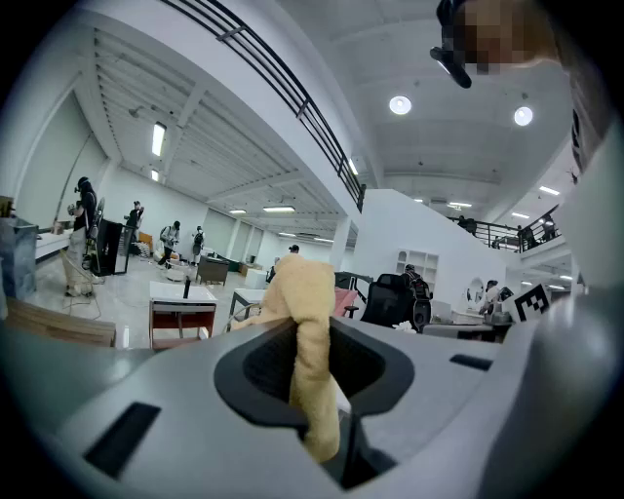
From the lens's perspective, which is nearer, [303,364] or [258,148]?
[303,364]

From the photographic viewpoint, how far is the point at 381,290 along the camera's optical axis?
1.643m

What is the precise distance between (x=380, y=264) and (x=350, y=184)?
7.513 ft

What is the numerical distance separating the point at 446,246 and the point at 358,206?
2.681 m

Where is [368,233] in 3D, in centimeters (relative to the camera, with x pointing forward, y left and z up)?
(399.7, -161.5, 35.6)

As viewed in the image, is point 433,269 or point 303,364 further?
point 433,269

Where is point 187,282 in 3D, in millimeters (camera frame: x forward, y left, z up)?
(1030, 1071, -316)

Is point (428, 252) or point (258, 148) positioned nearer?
point (258, 148)

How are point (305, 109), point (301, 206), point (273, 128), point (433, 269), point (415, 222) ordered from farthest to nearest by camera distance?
point (301, 206) → point (415, 222) → point (433, 269) → point (305, 109) → point (273, 128)

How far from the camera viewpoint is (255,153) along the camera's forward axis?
2.218 metres

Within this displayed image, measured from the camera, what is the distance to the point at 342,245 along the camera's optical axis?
3.422 metres

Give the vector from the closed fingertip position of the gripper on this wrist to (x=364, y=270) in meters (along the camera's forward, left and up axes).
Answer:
(3.628, -1.400, -0.603)

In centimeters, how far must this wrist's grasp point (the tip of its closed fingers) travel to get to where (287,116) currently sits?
219.5

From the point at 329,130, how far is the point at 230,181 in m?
2.739

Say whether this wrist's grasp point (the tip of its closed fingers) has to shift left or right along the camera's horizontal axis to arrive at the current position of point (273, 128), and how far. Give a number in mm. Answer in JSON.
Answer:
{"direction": "left", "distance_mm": 436}

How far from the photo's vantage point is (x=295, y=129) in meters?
1.637

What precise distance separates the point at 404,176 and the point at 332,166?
17.242ft

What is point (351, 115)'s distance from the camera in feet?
9.982

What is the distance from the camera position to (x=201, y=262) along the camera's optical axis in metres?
3.639

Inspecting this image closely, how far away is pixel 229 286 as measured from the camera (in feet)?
13.978

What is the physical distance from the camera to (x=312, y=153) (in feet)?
6.563

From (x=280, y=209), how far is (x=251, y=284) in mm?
2983

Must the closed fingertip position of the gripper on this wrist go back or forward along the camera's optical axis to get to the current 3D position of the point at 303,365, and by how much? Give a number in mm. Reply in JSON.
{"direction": "back", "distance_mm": 22}

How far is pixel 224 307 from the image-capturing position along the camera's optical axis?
275.8 cm

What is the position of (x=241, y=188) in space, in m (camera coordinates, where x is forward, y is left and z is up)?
(3.508, 1.845, 1.516)

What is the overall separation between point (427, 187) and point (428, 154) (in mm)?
1803

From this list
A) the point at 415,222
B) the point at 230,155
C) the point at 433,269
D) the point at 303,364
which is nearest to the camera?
the point at 303,364
